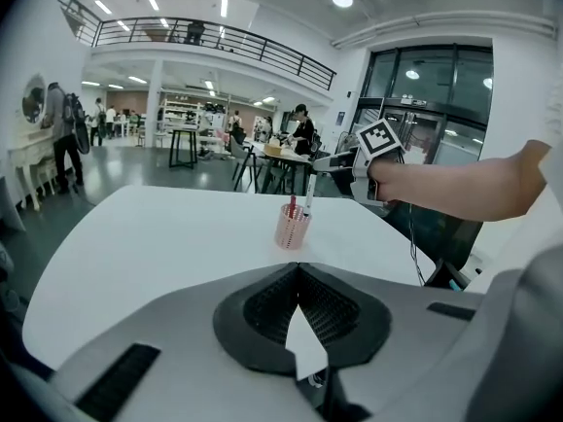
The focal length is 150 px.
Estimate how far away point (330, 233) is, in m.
0.502
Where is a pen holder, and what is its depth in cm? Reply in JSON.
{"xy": [290, 233], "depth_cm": 35.5}
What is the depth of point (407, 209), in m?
0.954
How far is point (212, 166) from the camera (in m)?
2.898
